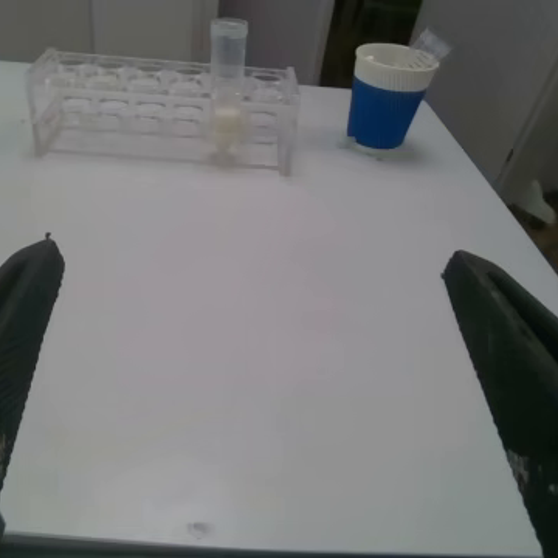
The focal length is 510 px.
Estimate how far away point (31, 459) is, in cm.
24.2
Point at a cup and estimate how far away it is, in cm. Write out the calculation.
Position in the image: (396, 68)
Endpoints: (386, 150), (399, 45)
Apparent span = sqrt((399 - 386)^2 + (150 - 45)^2) = 106 px
True span ≈ 10.1 cm
Depth = focal length * true span / apparent span = 510 * 10.1 / 106 = 48.6 cm
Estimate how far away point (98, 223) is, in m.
0.392
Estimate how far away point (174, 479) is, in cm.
23.9
